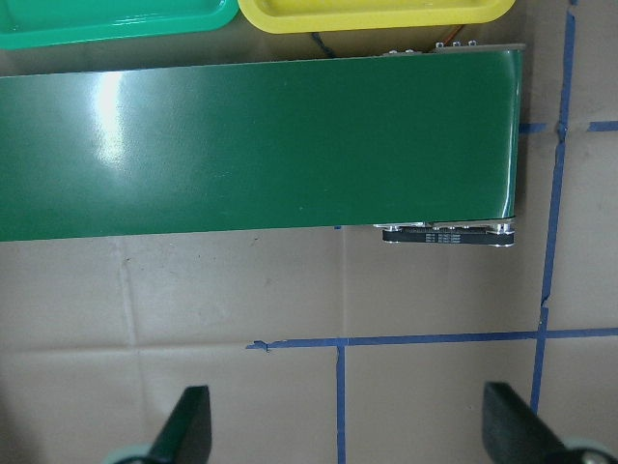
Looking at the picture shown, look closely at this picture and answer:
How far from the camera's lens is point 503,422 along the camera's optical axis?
0.130 metres

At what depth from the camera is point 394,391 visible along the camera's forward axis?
54.6 centimetres

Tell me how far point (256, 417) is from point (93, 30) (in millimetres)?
461

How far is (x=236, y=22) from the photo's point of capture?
44.2cm

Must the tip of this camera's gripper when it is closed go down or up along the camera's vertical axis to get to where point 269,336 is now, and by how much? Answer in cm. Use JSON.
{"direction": "down", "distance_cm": 6.7}

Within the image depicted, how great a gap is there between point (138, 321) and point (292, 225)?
0.780ft

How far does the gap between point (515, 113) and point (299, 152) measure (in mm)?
196

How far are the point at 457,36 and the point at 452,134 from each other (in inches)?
4.79

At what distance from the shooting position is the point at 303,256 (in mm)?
504

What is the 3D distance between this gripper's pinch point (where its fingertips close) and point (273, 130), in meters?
0.286

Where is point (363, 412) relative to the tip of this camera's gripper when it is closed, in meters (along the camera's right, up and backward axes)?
(0.050, -0.167, -0.393)

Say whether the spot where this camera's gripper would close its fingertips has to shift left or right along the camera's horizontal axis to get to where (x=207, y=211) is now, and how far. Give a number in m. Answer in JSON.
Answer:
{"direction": "left", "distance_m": 0.111}

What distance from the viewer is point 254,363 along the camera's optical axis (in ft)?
1.759

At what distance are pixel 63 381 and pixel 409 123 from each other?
0.500 m

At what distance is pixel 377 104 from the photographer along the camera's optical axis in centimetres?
39.5

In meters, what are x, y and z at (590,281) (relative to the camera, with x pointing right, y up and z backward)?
(0.318, -0.061, -0.514)

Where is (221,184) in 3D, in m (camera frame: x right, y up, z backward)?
(-0.086, 0.041, -0.410)

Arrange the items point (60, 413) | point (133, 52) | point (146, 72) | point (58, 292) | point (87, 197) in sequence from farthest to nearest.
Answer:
point (60, 413) > point (58, 292) > point (133, 52) > point (87, 197) > point (146, 72)

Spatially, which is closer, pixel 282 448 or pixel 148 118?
pixel 148 118

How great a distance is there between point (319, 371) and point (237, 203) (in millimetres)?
245

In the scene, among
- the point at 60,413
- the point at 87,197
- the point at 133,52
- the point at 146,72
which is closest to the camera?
the point at 146,72

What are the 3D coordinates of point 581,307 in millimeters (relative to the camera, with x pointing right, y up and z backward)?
(313, -92, -522)

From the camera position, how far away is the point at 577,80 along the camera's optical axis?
1.511 feet

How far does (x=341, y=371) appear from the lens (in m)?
0.539

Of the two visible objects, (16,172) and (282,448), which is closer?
(16,172)

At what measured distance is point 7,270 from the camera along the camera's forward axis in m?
0.504
